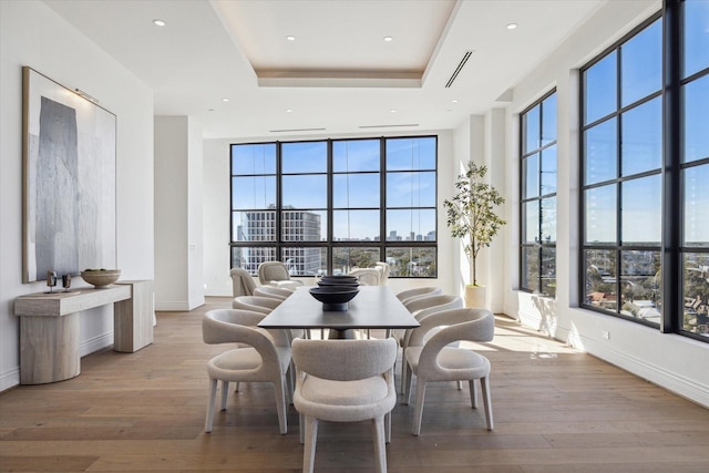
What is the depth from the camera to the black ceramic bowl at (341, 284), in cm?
386.3
